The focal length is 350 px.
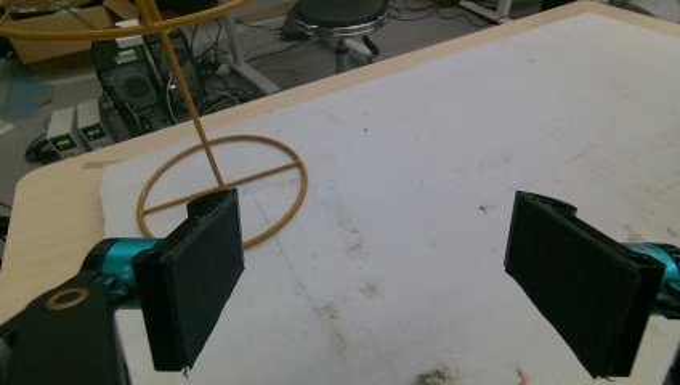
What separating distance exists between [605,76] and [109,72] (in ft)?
4.61

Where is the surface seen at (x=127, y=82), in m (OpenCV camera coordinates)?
(-0.768, -0.396, 1.254)

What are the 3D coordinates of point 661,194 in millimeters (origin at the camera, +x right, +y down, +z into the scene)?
(285, 3, 304)

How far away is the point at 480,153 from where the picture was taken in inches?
13.95

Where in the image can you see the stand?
(223, 188)

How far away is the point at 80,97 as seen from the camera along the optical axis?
5.933 feet

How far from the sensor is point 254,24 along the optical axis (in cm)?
236.4

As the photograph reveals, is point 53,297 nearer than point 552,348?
Yes

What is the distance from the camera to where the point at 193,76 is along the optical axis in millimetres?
1538

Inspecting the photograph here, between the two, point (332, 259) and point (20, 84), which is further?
point (20, 84)

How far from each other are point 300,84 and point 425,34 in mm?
926

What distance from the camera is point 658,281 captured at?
0.06 m

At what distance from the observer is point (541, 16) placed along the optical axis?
2.002ft

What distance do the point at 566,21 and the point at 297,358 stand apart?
67.1cm

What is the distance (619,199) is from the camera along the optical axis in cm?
30.2

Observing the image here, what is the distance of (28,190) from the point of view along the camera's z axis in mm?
374

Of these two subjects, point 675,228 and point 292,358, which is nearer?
point 292,358

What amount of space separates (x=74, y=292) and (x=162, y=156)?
1.129ft
